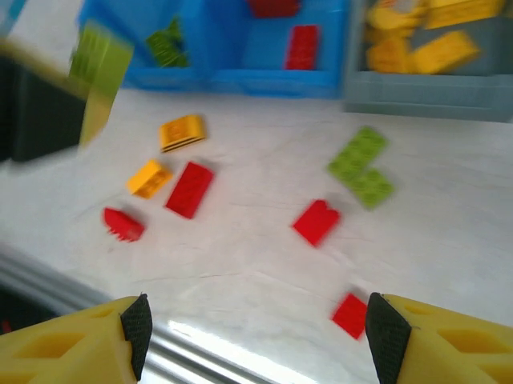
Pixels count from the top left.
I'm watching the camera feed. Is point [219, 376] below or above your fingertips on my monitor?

Below.

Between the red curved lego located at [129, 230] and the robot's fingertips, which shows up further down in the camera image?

The robot's fingertips.

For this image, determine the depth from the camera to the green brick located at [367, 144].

0.333 m.

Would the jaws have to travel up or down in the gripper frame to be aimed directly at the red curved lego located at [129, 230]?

Down.

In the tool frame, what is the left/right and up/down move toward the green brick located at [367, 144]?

Right 0.119 m and down 0.028 m.

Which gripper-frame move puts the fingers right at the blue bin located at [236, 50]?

Left 0.024 m, up 0.060 m and forward 0.362 m.

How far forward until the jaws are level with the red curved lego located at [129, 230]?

0.248 m.

